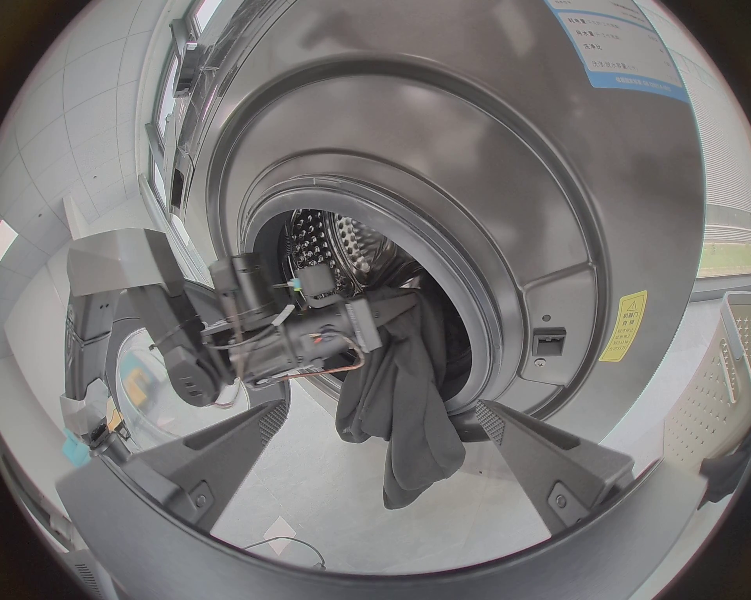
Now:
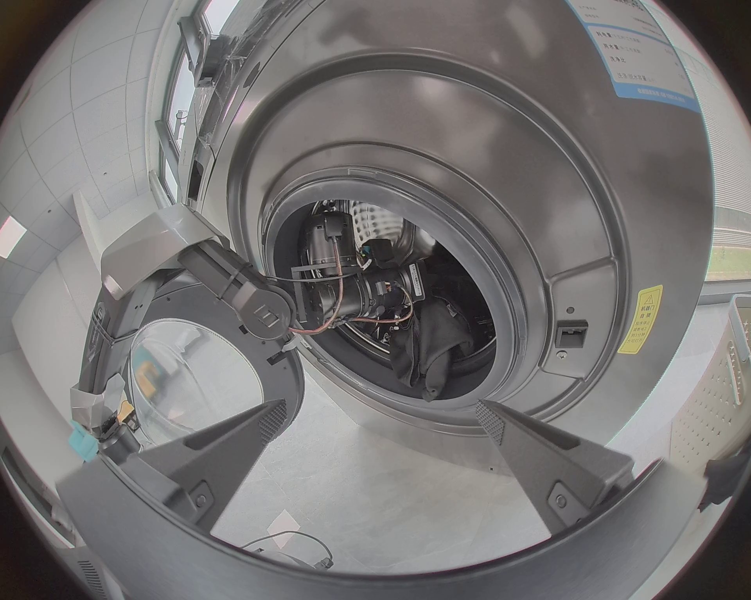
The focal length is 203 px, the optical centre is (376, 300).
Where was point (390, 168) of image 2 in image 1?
[354, 177]
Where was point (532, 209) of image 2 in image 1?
[500, 214]
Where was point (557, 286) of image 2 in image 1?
[531, 293]
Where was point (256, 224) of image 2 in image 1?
[235, 231]
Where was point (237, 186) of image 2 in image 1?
[216, 193]
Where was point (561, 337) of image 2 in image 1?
[538, 345]
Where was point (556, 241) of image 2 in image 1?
[528, 247]
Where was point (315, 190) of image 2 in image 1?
[284, 199]
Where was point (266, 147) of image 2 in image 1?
[240, 156]
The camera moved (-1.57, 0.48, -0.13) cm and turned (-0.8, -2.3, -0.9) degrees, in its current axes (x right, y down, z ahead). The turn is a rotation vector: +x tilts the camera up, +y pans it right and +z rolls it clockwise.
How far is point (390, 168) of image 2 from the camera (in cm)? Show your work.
Match in image 1: (354, 177)
Lens distortion: too large to triangulate
Depth by eye ~ 11.0 cm
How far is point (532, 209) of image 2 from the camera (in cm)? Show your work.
Match in image 1: (500, 214)
Lens distortion: too large to triangulate
Depth by eye ~ 8.3 cm
